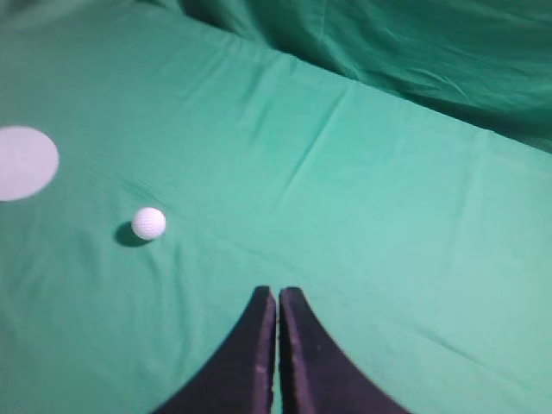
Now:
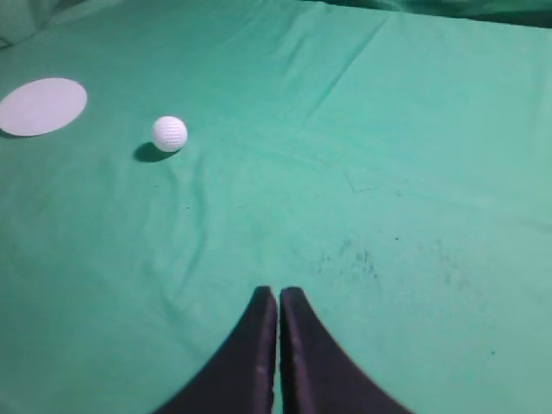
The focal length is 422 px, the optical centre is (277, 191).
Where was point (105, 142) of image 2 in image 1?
[84, 218]
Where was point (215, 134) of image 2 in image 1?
[191, 218]
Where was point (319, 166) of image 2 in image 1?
[285, 263]
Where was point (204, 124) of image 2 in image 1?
[180, 204]
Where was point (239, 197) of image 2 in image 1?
[216, 294]
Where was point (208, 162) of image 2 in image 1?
[186, 251]
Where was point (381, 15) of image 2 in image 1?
[342, 83]
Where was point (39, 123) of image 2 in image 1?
[11, 187]
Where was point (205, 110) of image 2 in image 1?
[180, 186]
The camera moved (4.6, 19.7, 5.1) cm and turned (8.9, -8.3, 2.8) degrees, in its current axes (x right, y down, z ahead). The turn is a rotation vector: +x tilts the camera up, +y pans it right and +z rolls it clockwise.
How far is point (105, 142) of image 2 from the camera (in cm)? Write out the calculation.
Match in image 1: (84, 218)
Lens distortion: small
Without the rotation = (84, 218) rotated by (-8.9, 8.3, -2.8) degrees = (153, 290)
Shift in y = 290 − 142 = 148 px
Pixels from centre = 290 − 191 = 99 px
Depth = (focal length × move down − pixels from centre × move ahead) / shift = (422 × 19.7 − 99 × 5.1) / 148 = (8313.4 − 504.9) / 148 = 7808.5 / 148 = 52.8 cm
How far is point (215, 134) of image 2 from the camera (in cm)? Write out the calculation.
Match in image 1: (191, 218)
Lens distortion: small
Without the rotation = (191, 218) rotated by (-8.9, 8.3, -2.8) degrees = (255, 287)
Shift in y = 287 − 134 = 153 px
Pixels from centre = 287 − 191 = 96 px
Depth = (focal length × move down − pixels from centre × move ahead) / shift = (422 × 19.7 − 96 × 5.1) / 153 = (8313.4 − 489.6) / 153 = 7823.8 / 153 = 51.1 cm
